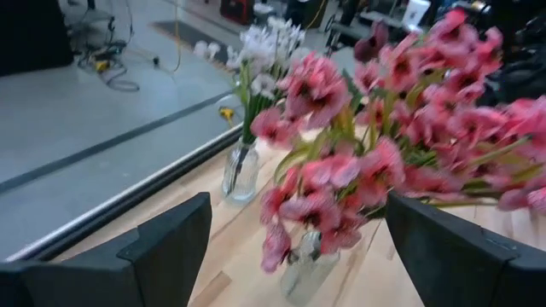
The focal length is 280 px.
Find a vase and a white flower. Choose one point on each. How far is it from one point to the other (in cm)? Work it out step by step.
Vase: at (241, 170), depth: about 48.3 cm
White flower: at (262, 86), depth: about 35.1 cm
Difference in the image plane: about 12.0 cm
Depth difference = 48.3 - 35.1 = 13.2 cm
Total distance = sqrt(difference in the image plane^2 + depth difference^2) = sqrt(12.0^2 + 13.2^2) = 17.8 cm
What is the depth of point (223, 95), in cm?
245.5
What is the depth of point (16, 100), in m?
1.897
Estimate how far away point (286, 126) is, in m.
0.185
